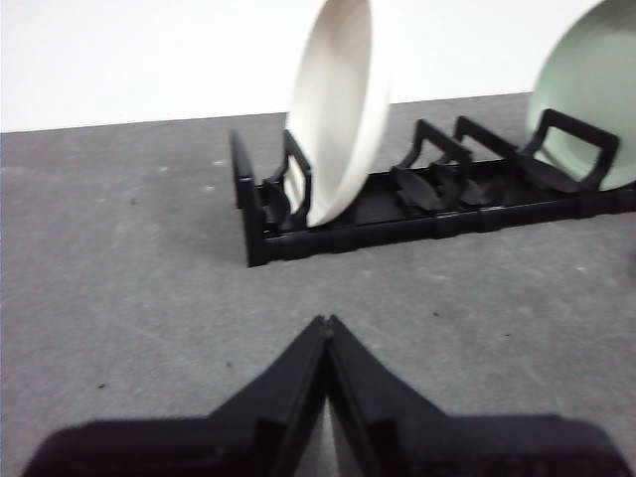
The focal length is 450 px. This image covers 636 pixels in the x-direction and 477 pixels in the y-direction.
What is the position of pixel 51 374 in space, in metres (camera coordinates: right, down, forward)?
(-0.164, 0.081, 0.272)

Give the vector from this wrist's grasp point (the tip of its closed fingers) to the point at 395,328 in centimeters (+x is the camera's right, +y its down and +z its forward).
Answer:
(4.6, 3.1, 18.5)

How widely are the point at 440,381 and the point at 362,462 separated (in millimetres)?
208

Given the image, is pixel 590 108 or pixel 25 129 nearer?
pixel 590 108

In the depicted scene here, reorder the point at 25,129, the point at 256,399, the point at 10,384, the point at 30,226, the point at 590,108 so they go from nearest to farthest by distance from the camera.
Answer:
the point at 256,399
the point at 10,384
the point at 30,226
the point at 590,108
the point at 25,129

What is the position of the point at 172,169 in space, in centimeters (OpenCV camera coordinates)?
(-18.2, -8.3, 53.7)

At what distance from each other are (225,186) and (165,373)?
10.42 inches

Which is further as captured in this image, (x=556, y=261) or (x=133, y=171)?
(x=133, y=171)

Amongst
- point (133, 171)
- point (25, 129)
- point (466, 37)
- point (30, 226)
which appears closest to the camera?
point (30, 226)

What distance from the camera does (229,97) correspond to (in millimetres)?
705

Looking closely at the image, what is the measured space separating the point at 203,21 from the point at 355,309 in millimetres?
520

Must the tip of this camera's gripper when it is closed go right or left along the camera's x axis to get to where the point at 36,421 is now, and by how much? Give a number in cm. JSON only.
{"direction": "left", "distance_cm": 15.7}

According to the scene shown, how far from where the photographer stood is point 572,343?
0.297m

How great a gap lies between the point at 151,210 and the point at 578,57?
476mm

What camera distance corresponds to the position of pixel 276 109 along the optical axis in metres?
0.736

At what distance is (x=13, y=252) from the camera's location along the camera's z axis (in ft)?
1.255

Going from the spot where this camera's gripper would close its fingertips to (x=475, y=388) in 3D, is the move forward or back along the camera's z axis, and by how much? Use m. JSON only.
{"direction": "forward", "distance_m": 0.143}

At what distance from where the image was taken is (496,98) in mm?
804

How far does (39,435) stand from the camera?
23.6 cm

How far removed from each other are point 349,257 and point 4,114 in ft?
1.868

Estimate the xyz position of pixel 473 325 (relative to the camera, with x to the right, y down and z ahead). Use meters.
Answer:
(0.102, 0.059, 0.311)

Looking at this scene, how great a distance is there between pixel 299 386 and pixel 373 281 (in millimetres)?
267

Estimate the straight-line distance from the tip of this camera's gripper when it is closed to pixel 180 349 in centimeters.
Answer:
19.5

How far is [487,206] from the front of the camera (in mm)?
413

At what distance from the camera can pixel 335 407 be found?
0.348ft

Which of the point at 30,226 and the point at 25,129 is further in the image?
the point at 25,129

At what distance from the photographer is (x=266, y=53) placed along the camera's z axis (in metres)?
0.688
